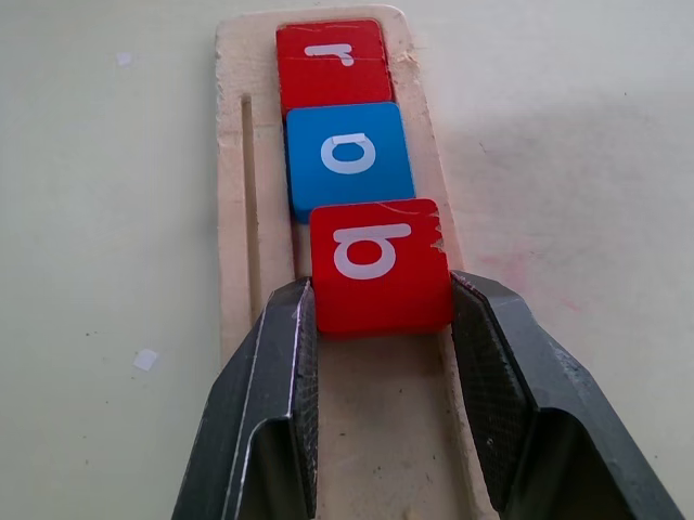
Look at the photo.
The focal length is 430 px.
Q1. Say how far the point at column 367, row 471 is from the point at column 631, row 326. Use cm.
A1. ~7 cm

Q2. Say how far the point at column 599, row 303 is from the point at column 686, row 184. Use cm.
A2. ~5 cm

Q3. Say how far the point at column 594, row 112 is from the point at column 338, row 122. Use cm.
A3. ~8 cm

